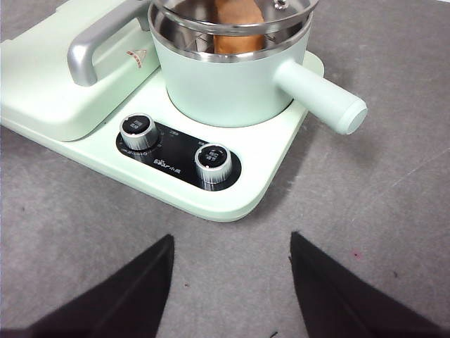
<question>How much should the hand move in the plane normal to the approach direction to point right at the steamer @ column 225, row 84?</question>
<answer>Go 0.005 m left and 0.039 m up.</answer>
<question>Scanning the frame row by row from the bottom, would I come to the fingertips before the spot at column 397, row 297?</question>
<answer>No.</answer>
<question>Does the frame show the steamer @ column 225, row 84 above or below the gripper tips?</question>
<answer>In the frame, the steamer @ column 225, row 84 is above the gripper tips.</answer>
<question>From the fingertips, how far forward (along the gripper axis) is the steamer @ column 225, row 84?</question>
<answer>Roughly 0.186 m ahead of the tips.</answer>
